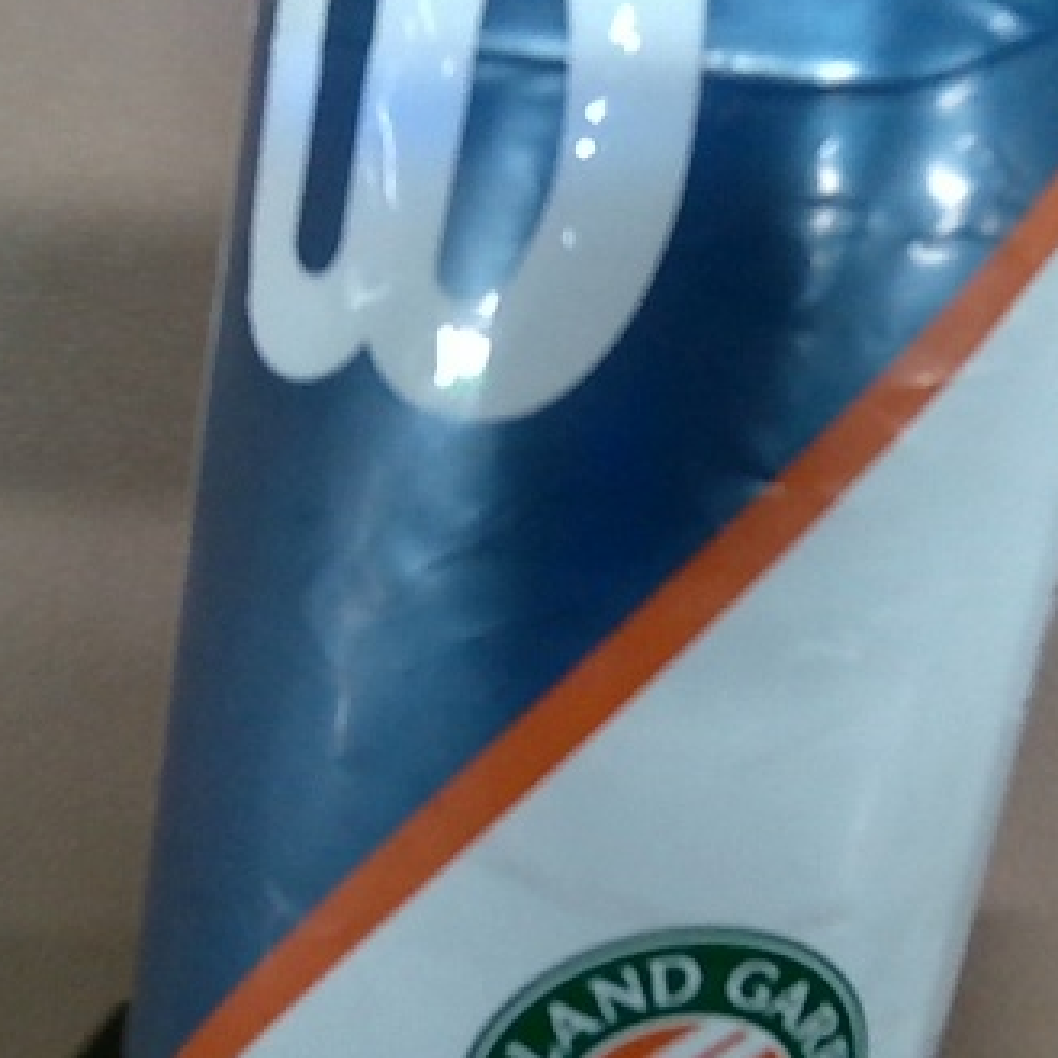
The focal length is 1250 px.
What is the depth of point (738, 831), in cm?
7.9
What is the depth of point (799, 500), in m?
0.075
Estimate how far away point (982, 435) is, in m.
0.077
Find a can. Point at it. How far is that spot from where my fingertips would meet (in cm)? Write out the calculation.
Where the fingertips would meet: at (507, 1027), depth ≈ 16.4 cm
Can: at (715, 143), depth ≈ 7.0 cm
Ahead = object depth - fingertip depth = 7.0 - 16.4 = -9.4 cm
Right of the fingertips ≈ 1.8 cm
Down from the fingertips ≈ -8.4 cm
Distance = √(ahead² + right² + down²) = √((-9.4)² + 1.8² + (-8.4)²) = 12.7 cm
